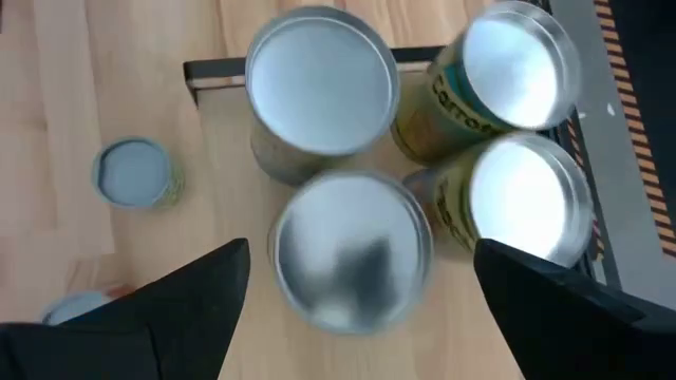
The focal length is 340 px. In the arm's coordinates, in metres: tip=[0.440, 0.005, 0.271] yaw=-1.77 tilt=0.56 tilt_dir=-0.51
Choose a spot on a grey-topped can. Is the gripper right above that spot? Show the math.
Grey-topped can: at (351, 242)
Where the gripper would land: (341, 250)
Offset right in the picture ≈ 0.004 m
Offset up in the picture ≈ 0.004 m
Picture right, in the arm's axes = (cos(yaw), sin(yaw)) = (cos(-1.77), sin(-1.77)) = (-0.198, -0.980)
Picture up, in the arm's axes = (-sin(yaw), cos(yaw)) = (0.980, -0.198)
Move = offset right * picture right + offset up * picture up = 0.004 * (-0.198, -0.980) + 0.004 * (0.980, -0.198) = (0.003, -0.005) m
Goal = tip + move = (0.440, 0.005) + (0.003, -0.005) = (0.443, 0.000) m
Distance to move = sqrt(0.003^2 + (-0.005)^2) = 0.006 m
Lined up (within 0.02 m)? 0.006 < 0.02, so yes
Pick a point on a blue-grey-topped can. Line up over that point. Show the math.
Blue-grey-topped can: at (137, 174)
Where the gripper would land: (341, 250)
Offset right in the picture ≈ -0.149 m
Offset up in the picture ≈ 0.065 m
Picture right, in the arm's axes = (cos(yaw), sin(yaw)) = (cos(-1.77), sin(-1.77)) = (-0.198, -0.980)
Picture up, in the arm's axes = (-sin(yaw), cos(yaw)) = (0.980, -0.198)
Move = offset right * picture right + offset up * picture up = -0.149 * (-0.198, -0.980) + 0.065 * (0.980, -0.198) = (0.093, 0.133) m
Goal = tip + move = (0.440, 0.005) + (0.093, 0.133) = (0.533, 0.138) m
Distance to move = sqrt(0.093^2 + 0.133^2) = 0.162 m
Lined up before moving (within 0.02 m)? 0.162 >= 0.02, so no
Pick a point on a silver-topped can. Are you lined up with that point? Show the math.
Silver-topped can: at (508, 195)
Where the gripper would land: (341, 250)
Offset right in the picture ≈ 0.079 m
Offset up in the picture ≈ 0.026 m
Picture right, in the arm's axes = (cos(yaw), sin(yaw)) = (cos(-1.77), sin(-1.77)) = (-0.198, -0.980)
Picture up, in the arm's axes = (-sin(yaw), cos(yaw)) = (0.980, -0.198)
Move = offset right * picture right + offset up * picture up = 0.079 * (-0.198, -0.980) + 0.026 * (0.980, -0.198) = (0.010, -0.083) m
Goal = tip + move = (0.440, 0.005) + (0.010, -0.083) = (0.450, -0.078) m
Distance to move = sqrt(0.010^2 + (-0.083)^2) = 0.084 m
Lined up (within 0.02 m)? 0.084 >= 0.02, so no
